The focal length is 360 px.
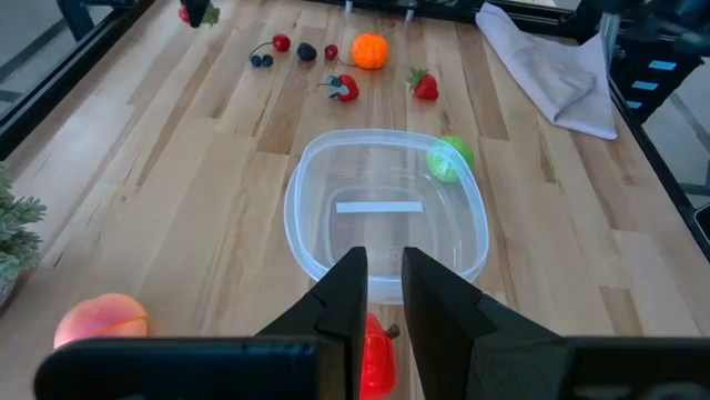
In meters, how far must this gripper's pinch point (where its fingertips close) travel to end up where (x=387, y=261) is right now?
0.221

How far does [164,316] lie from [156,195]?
12.4cm

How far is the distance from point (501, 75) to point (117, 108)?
0.518 meters

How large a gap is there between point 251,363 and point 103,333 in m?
0.274

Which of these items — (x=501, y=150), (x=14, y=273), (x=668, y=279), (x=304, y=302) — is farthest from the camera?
(x=501, y=150)

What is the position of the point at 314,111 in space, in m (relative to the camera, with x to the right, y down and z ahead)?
(-0.053, -0.113, 0.442)

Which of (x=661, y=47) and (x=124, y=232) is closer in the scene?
(x=124, y=232)

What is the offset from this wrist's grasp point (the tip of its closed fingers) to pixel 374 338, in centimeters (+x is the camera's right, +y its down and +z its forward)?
(0.2, 7.7, 14.6)

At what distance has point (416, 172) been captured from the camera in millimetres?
393

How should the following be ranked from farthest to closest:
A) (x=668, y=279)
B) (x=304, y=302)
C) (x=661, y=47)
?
1. (x=661, y=47)
2. (x=668, y=279)
3. (x=304, y=302)

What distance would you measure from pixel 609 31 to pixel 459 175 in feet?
1.420

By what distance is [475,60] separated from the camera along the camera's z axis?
21.88 inches

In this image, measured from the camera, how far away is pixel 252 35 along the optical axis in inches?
21.04

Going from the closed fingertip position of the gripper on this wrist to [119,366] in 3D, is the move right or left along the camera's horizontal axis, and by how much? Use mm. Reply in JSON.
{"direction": "left", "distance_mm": 34}

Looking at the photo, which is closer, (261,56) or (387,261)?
(387,261)

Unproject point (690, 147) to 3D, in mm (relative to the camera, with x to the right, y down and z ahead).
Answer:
(1855, -316, 1983)

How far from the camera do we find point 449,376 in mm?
69

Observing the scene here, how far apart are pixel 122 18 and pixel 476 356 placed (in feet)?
2.101

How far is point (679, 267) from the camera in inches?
14.04

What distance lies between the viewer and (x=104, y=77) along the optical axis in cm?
44.3

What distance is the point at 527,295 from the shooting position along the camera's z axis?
0.321 metres

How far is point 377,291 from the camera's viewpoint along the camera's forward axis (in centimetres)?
30.8

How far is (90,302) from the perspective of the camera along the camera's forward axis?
0.827 feet

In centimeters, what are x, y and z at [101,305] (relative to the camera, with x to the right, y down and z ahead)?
(-18.1, 7.1, 25.1)

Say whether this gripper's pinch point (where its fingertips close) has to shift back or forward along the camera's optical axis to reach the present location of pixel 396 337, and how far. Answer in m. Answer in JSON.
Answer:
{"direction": "forward", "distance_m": 0.179}

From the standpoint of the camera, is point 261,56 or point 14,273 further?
point 261,56

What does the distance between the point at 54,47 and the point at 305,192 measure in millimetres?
2341
